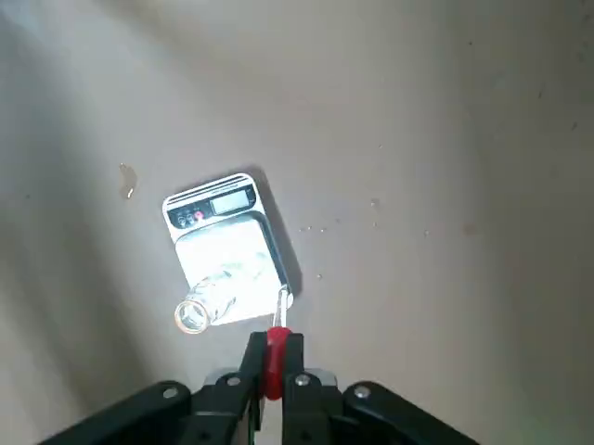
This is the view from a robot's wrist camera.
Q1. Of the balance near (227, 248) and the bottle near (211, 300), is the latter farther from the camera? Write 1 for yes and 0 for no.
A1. 0

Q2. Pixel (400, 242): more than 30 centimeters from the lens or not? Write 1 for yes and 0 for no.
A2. 1

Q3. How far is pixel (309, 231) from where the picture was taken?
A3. 50.6 centimeters

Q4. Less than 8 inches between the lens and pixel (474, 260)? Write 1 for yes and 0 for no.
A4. 0

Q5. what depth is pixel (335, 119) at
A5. 46.7 centimeters

